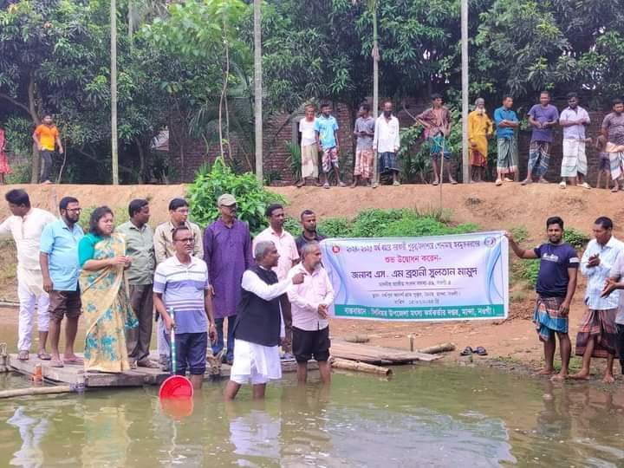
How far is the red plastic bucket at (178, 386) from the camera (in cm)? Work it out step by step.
Opposite edges: (159, 389), (193, 389)
True span: about 32.0 cm
Apparent span = 193 - 159 = 34 px
Focal length: about 870 px
Distance = focal length * true span / apparent span = 870 * 32.0 / 34 = 818.8 cm
